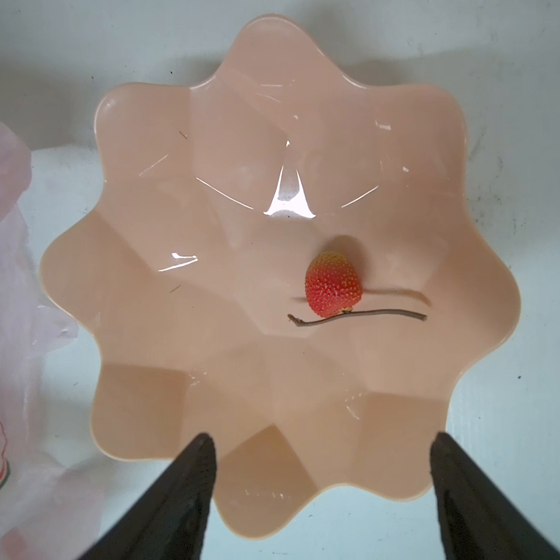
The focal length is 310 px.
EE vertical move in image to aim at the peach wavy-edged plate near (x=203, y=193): Up.
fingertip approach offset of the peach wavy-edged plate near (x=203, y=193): 159 mm.
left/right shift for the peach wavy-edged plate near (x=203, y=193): 82 mm to the left.
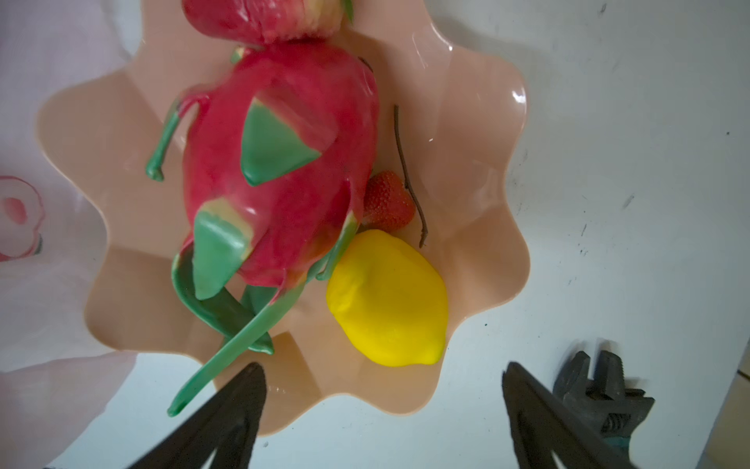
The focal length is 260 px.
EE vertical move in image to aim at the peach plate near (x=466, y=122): Up.
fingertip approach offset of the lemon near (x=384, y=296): 60 mm.
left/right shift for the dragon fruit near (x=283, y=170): 39 mm to the left.
